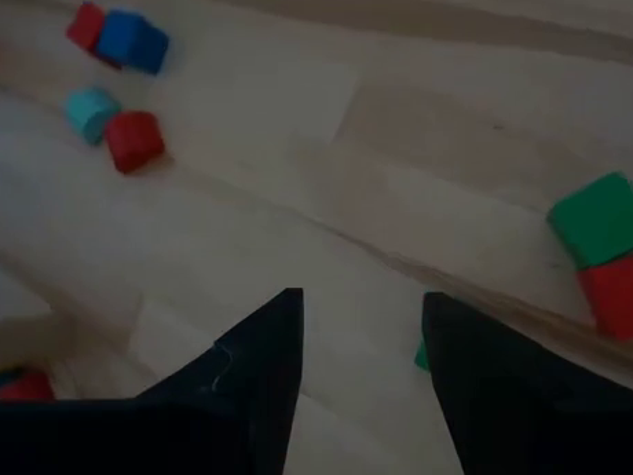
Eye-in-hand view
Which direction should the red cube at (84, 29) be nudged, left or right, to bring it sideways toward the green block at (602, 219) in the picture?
right

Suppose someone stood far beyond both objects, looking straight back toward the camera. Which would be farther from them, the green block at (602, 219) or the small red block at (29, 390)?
the green block

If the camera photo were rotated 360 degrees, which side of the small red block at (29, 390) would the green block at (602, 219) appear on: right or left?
right

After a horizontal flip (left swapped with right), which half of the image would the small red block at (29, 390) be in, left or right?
right

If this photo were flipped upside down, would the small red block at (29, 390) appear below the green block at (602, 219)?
no

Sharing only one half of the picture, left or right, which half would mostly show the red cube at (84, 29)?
left

